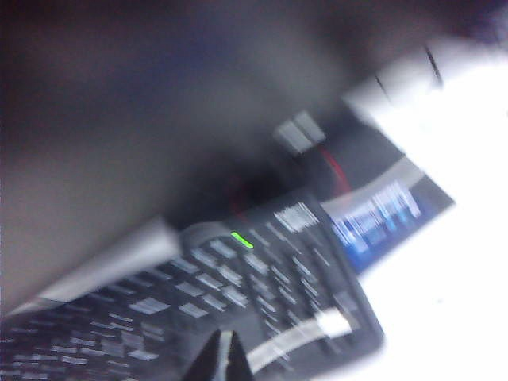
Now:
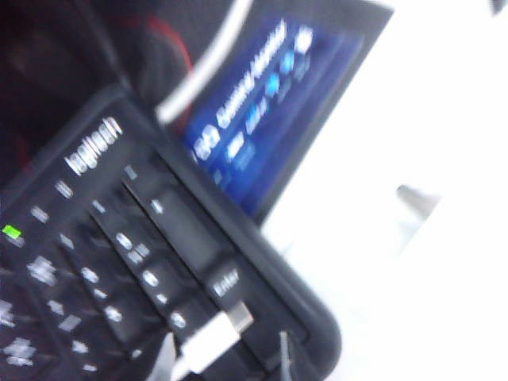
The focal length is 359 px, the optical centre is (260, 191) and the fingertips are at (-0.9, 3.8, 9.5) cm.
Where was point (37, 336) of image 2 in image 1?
[249, 295]
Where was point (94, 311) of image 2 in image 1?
[280, 295]
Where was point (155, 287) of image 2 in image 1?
[316, 297]
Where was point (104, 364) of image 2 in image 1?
[280, 320]
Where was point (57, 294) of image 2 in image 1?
[266, 281]
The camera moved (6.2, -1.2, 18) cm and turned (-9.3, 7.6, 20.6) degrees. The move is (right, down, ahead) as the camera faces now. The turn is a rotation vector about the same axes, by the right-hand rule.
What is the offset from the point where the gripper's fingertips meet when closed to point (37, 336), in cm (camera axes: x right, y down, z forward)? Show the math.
Same point in image 1: (249, 295)
Lens distortion: small
Without the rotation = (249, 295) rotated by (9.3, -7.6, -20.6) degrees = (229, 241)
Parallax in x = 229 - 37 = 192 px
Pixels from centre = 229 - 260 = -31 px
Depth = (focal length * move right - pixels from centre * move ahead) / parallax = (359 * 6.2 - (-31) * 18) / 192 = (2225.8 - (-558)) / 192 = 2783.8 / 192 = 14.5 cm
Right of the camera = (x - centre x) * depth / focal length = (37 - 260) * 14.5 / 359 = -9.0 cm
Down from the camera = (y - centre y) * depth / focal length = (336 - 191) * 14.5 / 359 = 5.9 cm
Offset = (right, down, depth) - fingertips = (-9.0, 5.9, 14.5) - (-0.9, 3.8, 9.5) = (-8.1, 2.1, 5.0) cm
Is that point where the fingertips would close? no
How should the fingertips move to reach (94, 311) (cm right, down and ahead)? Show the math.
Same point in image 1: (280, 295)
Lens distortion: small
Without the rotation = (280, 295) rotated by (9.3, -7.6, -20.6) degrees = (257, 230)
Parallax in x = 257 - 94 = 163 px
Pixels from centre = 257 - 260 = -3 px
Depth = (focal length * move right - pixels from centre * move ahead) / parallax = (359 * 6.2 - (-3) * 18) / 163 = (2225.8 - (-54)) / 163 = 2279.8 / 163 = 14.0 cm
Right of the camera = (x - centre x) * depth / focal length = (94 - 260) * 14.0 / 359 = -6.5 cm
Down from the camera = (y - centre y) * depth / focal length = (311 - 191) * 14.0 / 359 = 4.7 cm
Offset = (right, down, depth) - fingertips = (-6.5, 4.7, 14.0) - (-0.9, 3.8, 9.5) = (-5.6, 0.9, 4.5) cm
Is that point where the fingertips would close? no
